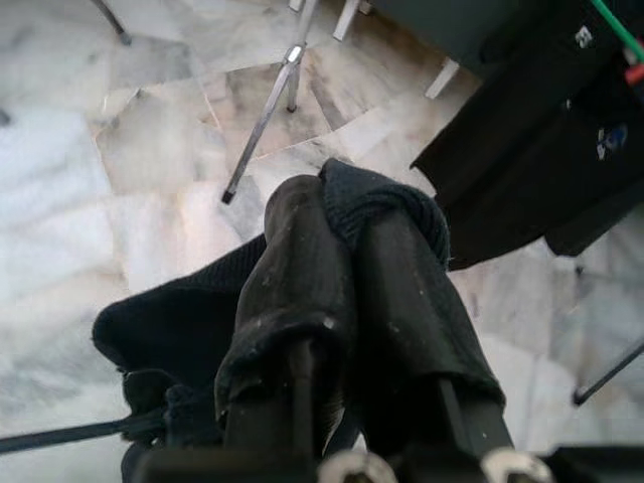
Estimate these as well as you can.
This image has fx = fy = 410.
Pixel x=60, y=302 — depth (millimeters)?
816 millimeters

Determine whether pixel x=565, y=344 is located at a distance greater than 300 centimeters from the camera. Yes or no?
no

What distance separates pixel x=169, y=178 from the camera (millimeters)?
1001 millimeters

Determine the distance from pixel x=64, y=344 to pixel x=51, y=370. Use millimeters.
50 millimeters

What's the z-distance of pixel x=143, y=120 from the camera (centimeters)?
105.0 centimeters

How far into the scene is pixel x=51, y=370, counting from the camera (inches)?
30.0 inches

